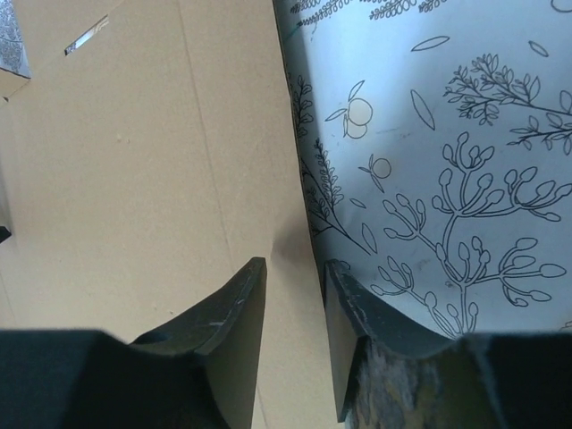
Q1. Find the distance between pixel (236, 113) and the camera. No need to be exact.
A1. 17 centimeters or so.

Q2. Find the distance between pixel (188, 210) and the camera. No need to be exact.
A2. 20 centimeters or so.

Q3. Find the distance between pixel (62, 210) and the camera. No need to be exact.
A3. 30 centimeters or so.

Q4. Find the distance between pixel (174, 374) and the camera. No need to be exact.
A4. 5 centimeters or so.

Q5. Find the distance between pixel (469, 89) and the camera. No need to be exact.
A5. 11 centimeters or so.

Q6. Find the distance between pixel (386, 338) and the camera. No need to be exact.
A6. 7 centimeters or so.

